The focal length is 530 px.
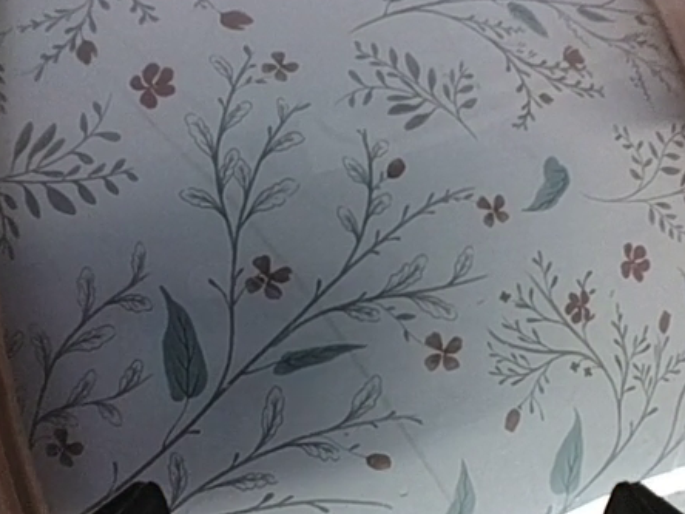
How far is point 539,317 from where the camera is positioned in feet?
0.589

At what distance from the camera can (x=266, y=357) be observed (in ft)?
0.529

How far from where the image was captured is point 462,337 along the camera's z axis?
173mm

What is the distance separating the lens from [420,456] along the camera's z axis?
0.536 ft

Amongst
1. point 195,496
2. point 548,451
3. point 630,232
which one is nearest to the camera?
point 195,496

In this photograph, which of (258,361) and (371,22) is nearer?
(258,361)

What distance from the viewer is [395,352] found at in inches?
6.63

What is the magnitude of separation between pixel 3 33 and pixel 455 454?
22.8cm

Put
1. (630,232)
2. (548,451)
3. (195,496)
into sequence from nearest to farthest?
(195,496), (548,451), (630,232)

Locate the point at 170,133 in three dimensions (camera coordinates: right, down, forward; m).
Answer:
(-0.058, -0.041, 0.168)

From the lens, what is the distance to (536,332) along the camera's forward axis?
178 millimetres

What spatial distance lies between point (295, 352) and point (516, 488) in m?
0.092

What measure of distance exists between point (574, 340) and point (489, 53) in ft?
0.389

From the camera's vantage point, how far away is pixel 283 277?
0.546ft

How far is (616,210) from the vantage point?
194mm

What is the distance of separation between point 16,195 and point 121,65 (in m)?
0.058

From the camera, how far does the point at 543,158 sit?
0.192 metres

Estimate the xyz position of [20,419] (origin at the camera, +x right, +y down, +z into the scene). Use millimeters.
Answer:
(-96, 47, 132)

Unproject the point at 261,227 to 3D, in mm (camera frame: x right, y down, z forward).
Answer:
(-26, -9, 168)

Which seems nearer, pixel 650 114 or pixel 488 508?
pixel 488 508

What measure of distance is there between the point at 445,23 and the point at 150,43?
11.5cm

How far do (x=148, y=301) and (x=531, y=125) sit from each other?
154mm

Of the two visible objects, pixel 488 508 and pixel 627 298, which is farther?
pixel 627 298
